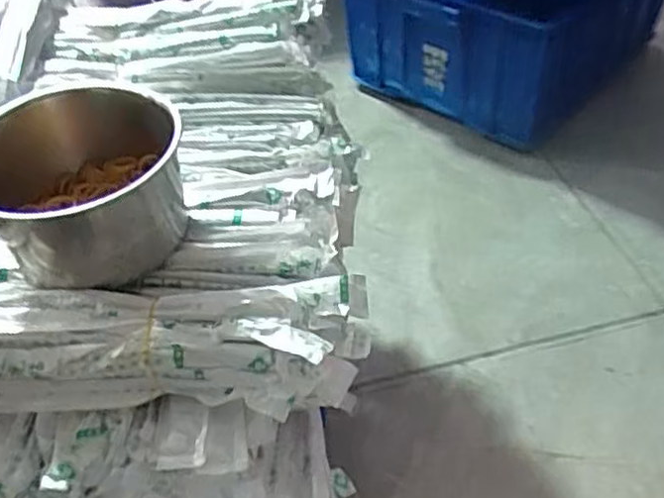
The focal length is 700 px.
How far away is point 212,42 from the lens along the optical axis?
675 mm

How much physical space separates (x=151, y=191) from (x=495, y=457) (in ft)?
1.735

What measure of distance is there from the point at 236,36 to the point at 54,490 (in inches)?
17.24

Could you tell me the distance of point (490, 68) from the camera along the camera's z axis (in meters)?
1.095

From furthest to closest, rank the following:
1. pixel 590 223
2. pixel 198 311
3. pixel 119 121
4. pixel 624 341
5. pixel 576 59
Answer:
pixel 576 59 > pixel 590 223 > pixel 624 341 > pixel 119 121 > pixel 198 311

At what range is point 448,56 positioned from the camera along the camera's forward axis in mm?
1131

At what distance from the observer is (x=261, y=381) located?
412 millimetres

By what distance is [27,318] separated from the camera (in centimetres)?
42.6

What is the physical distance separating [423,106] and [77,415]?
95.1 centimetres

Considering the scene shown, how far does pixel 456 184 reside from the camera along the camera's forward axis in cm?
112.1

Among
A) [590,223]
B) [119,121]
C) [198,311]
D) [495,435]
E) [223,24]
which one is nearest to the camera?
[198,311]

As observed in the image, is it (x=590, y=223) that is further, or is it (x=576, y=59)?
(x=576, y=59)

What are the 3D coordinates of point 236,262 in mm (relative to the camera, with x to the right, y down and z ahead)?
(-62, 9, 456)

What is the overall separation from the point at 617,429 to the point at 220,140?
0.553 metres

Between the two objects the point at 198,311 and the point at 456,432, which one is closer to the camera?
the point at 198,311

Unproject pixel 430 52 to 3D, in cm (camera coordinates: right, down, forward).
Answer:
(16.3, -32.4, 116.3)

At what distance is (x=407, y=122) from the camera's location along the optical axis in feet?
4.089

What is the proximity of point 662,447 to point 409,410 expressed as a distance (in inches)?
11.16

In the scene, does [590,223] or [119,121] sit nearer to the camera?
[119,121]

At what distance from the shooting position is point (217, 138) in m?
0.587

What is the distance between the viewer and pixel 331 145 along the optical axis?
0.588m

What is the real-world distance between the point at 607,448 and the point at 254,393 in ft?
1.721

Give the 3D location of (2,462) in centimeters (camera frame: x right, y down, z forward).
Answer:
(-19.5, 12.7, 42.0)
